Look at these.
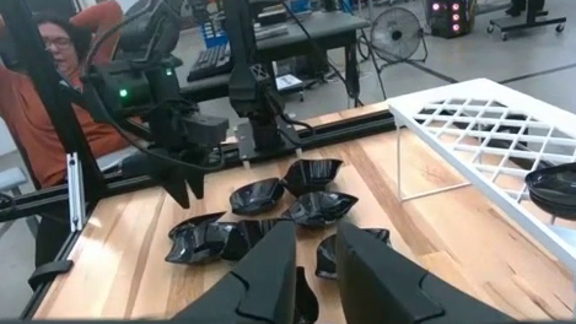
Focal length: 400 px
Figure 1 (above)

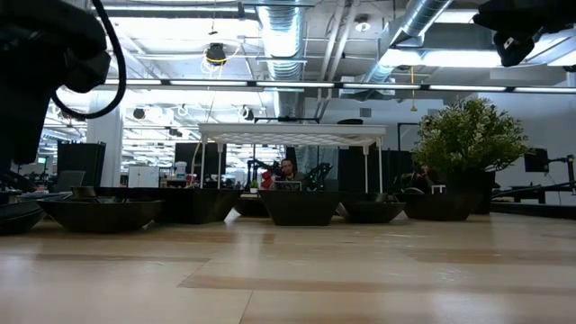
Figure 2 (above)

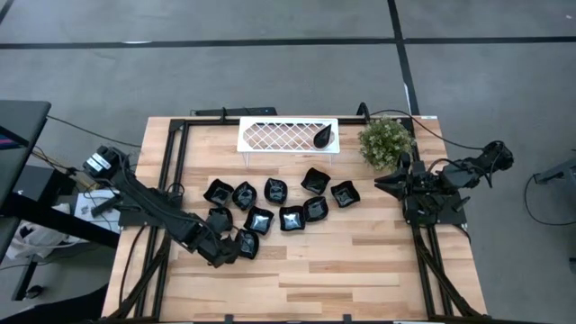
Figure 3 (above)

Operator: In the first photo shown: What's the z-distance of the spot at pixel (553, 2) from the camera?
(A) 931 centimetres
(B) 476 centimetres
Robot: B
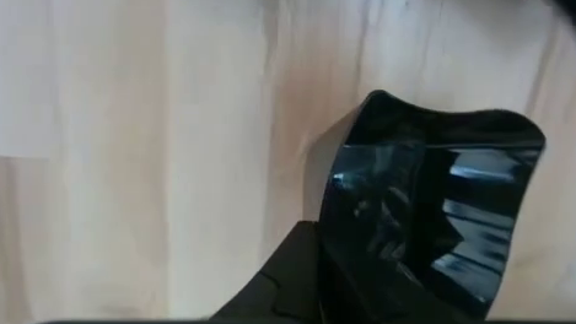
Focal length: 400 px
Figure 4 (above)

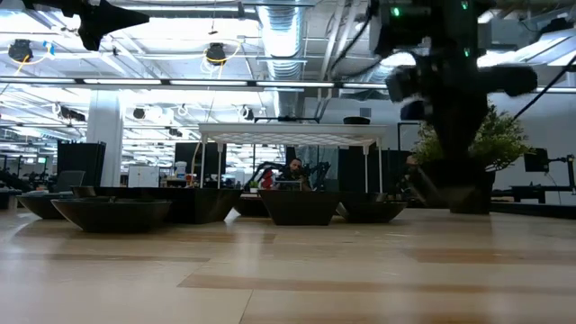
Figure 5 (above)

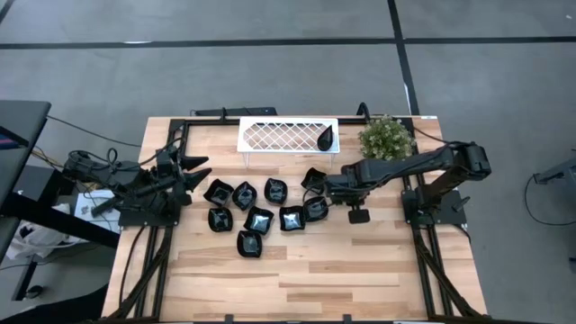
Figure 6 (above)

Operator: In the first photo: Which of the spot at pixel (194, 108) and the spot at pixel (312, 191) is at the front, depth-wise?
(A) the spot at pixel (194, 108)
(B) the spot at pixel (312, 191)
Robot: A
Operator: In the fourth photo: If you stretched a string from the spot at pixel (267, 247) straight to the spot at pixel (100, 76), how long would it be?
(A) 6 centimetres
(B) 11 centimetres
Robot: B
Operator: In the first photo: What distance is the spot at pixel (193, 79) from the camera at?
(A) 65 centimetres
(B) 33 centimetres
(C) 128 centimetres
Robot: C
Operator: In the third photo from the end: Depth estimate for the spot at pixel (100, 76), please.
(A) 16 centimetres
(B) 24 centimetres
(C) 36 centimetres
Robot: A
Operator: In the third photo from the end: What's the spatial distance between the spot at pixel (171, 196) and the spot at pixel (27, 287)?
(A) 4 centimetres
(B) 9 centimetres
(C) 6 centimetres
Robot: B
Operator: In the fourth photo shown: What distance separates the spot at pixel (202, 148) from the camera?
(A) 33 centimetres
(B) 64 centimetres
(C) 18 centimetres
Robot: C
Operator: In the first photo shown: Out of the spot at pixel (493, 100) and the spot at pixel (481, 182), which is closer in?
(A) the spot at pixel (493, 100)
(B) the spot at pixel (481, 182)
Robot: B
